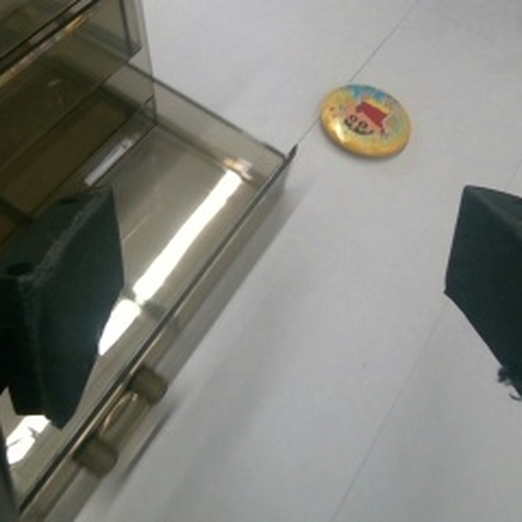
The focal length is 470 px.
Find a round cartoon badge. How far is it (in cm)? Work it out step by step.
Position in the image: (364, 116)
Edges: (322, 120), (409, 120)
Size in pixels = 409 - 322 = 87 px
Actual size ~ 4.3 cm
Distance = focal length * actual size / size in pixels = 470 * 4.3 / 87 = 23.2 cm
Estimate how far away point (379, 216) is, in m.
0.21
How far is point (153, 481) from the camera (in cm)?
15.3
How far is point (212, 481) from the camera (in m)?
0.15
